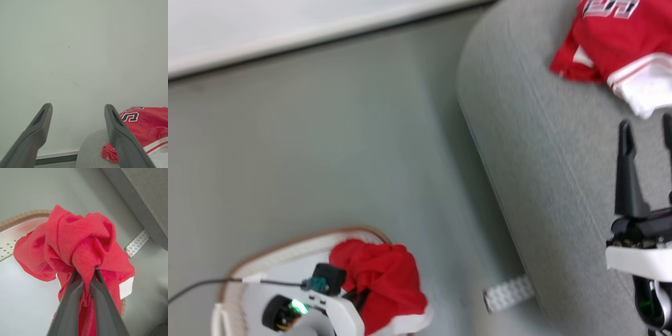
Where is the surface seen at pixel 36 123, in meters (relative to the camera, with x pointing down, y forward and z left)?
(0.026, 0.084, 0.031)

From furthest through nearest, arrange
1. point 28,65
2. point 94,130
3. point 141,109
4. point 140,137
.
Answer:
point 94,130 > point 28,65 > point 141,109 > point 140,137

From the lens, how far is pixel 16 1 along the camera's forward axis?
499 mm

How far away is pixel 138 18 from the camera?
22.42 inches

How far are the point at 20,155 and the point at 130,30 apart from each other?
617mm

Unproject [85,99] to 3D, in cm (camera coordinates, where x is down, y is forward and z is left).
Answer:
(7.2, 62.4, -0.3)

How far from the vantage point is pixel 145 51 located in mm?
606

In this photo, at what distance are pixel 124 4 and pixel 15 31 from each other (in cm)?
43.4

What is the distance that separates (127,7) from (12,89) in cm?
58.0

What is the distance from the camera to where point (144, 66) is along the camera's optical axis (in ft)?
2.042

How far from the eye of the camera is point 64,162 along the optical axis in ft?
2.235

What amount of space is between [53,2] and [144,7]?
35.6 centimetres

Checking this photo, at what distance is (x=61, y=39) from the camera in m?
0.551

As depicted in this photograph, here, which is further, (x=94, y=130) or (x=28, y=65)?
(x=94, y=130)

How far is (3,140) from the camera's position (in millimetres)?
616

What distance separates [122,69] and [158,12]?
26.3cm

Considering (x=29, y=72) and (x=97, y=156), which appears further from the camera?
(x=29, y=72)

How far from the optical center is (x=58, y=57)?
0.565 metres

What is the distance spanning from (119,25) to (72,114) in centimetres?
44.0

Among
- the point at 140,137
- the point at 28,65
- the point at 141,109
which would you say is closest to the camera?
the point at 140,137

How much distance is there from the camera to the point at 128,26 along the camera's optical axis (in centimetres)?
57.3

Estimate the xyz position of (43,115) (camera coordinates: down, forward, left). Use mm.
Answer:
(22, 89, 28)
